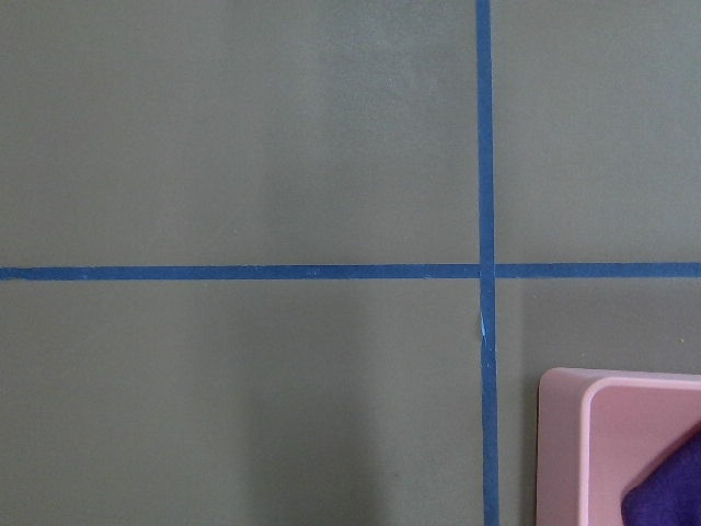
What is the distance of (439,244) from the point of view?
35.1cm

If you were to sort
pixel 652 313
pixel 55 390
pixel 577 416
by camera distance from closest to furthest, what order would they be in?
pixel 577 416 < pixel 652 313 < pixel 55 390

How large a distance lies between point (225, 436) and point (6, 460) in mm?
164

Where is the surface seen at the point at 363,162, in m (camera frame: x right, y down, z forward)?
(0.008, -0.070, 0.359)

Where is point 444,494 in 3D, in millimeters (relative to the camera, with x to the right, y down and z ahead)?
(62, 157, 341)

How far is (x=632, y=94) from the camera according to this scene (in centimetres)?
34.8

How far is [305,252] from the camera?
1.172 ft

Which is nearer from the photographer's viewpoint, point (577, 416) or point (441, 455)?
point (577, 416)

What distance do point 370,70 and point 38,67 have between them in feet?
0.83

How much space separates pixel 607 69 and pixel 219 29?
0.28 meters

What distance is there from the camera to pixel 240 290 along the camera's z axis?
0.36 metres

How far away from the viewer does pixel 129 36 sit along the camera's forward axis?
1.241ft

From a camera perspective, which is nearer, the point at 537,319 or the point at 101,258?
the point at 537,319

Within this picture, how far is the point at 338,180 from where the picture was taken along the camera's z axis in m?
0.36

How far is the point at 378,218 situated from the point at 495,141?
97 millimetres

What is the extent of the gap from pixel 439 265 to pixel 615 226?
12.1cm

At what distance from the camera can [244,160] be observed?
1.198ft

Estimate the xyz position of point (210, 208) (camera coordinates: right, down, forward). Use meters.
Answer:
(-0.101, -0.038, 0.365)

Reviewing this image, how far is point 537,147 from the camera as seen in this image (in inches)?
13.78

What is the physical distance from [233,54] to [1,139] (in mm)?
188

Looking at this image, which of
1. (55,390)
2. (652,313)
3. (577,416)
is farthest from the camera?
(55,390)

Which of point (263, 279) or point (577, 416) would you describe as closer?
point (577, 416)

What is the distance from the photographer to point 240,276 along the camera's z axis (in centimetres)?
35.9
